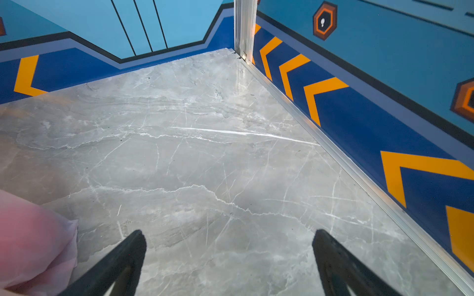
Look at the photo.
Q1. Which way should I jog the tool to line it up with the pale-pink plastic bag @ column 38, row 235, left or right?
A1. left

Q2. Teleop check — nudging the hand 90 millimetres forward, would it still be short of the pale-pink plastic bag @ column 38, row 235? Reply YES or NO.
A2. NO

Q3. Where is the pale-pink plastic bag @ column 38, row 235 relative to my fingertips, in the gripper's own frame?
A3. 172 millimetres to the left, 50 millimetres down, 39 millimetres forward

